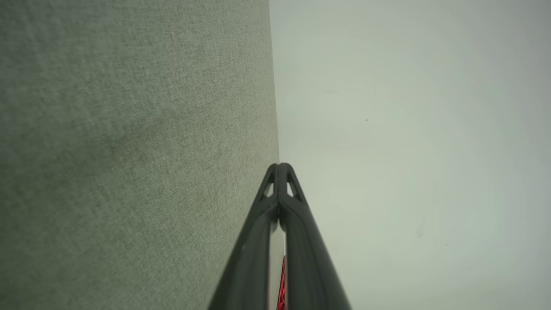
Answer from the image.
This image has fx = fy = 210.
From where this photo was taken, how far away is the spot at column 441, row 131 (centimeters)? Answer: It's 42.6cm away.
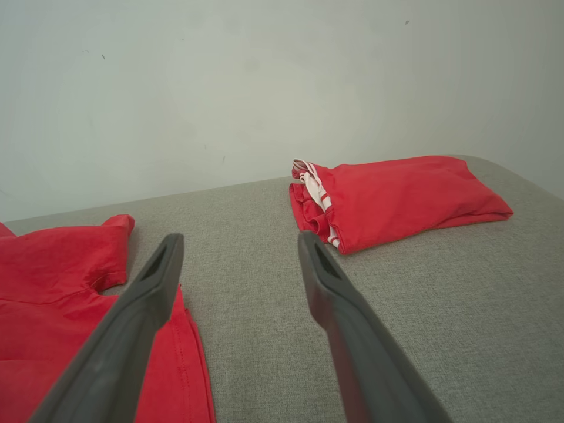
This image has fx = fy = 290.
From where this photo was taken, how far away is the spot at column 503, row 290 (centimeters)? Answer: It's 23.8cm away.
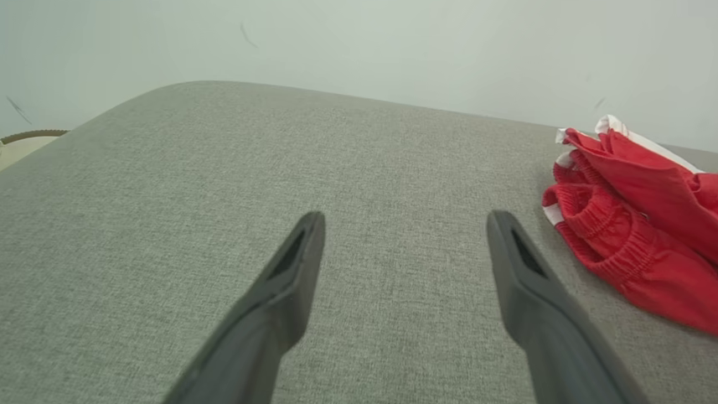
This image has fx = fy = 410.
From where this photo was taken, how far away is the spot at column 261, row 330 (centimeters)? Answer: It's 7.4cm away.
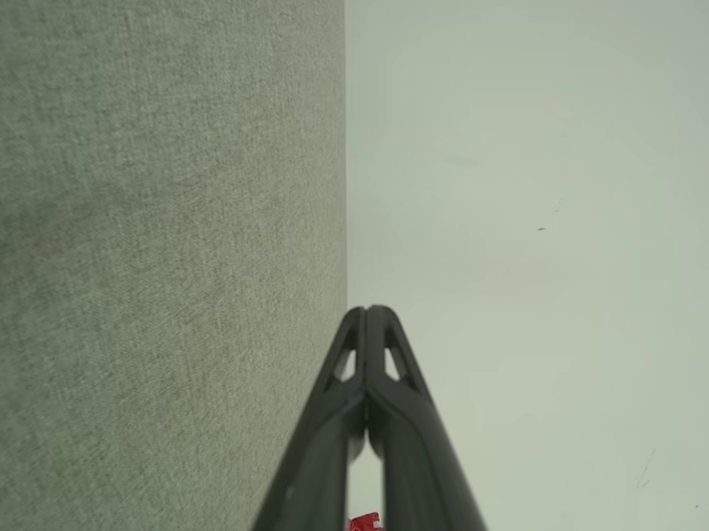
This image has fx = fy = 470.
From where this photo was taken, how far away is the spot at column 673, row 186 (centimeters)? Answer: It's 40.5cm away.
